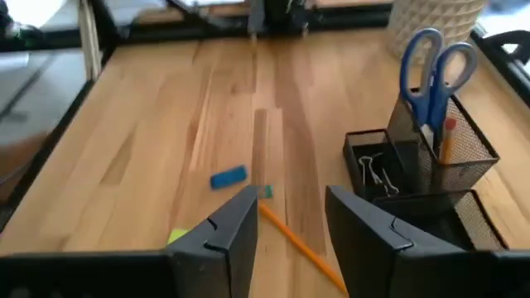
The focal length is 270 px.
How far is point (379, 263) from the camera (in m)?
0.066
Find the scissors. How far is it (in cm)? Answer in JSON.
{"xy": [429, 100], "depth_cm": 27.0}
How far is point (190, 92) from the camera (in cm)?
46.5
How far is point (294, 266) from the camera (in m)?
0.280
